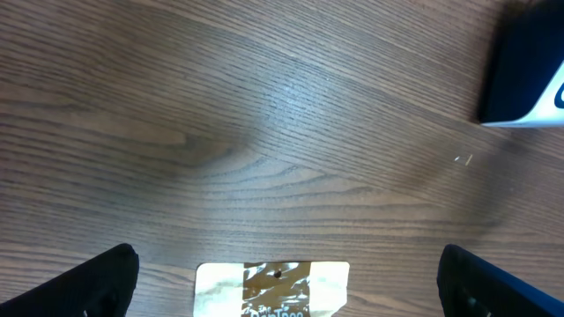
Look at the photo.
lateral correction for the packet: left
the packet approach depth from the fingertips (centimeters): 13.4
